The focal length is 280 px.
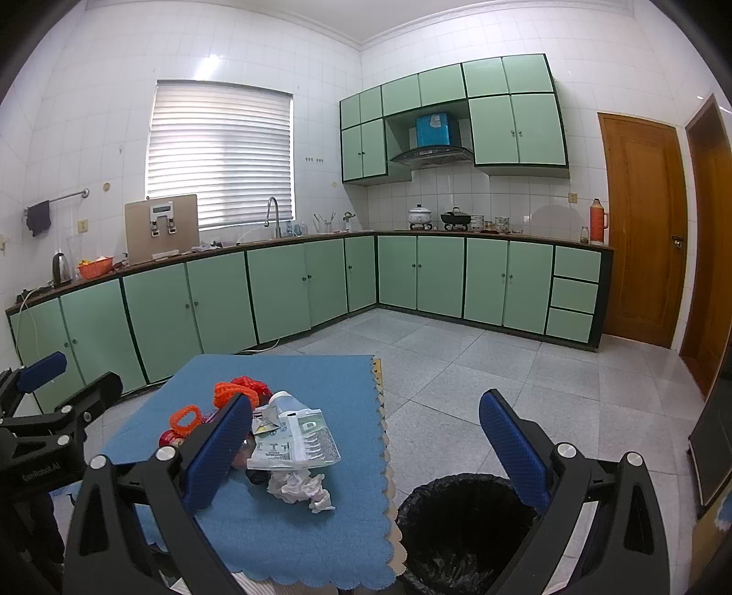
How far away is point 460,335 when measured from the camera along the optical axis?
214.5cm

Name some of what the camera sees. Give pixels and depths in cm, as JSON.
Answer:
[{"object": "black bag", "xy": [461, 526], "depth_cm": 54.3}, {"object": "silver printed wrapper", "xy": [296, 442], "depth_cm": 36.9}, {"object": "blue mat", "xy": [330, 384], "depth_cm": 61.8}, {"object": "grey tiled floor", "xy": [502, 365], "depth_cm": 163.2}, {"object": "crumpled white tissue", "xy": [300, 489], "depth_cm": 28.5}]

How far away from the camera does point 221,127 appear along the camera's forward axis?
183.6 cm

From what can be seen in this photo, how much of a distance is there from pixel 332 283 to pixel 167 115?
215.8 centimetres

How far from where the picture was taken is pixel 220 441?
0.086 m

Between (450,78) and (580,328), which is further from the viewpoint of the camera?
(450,78)

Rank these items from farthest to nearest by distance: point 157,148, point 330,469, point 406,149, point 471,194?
point 406,149
point 471,194
point 157,148
point 330,469

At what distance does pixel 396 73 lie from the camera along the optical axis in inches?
101.57

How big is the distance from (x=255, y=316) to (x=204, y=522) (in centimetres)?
178.0

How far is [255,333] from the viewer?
1.943 m

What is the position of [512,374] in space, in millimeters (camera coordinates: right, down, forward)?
(890, 382, 1522)

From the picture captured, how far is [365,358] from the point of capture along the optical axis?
727mm

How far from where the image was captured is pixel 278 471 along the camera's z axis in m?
0.309

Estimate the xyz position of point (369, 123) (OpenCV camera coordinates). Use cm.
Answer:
(4.0, -201.1, 252.3)

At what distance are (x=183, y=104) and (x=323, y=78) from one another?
5.681 ft

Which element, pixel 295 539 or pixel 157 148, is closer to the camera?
pixel 295 539

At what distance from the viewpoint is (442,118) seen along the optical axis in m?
2.157

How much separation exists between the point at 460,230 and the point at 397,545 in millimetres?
2500
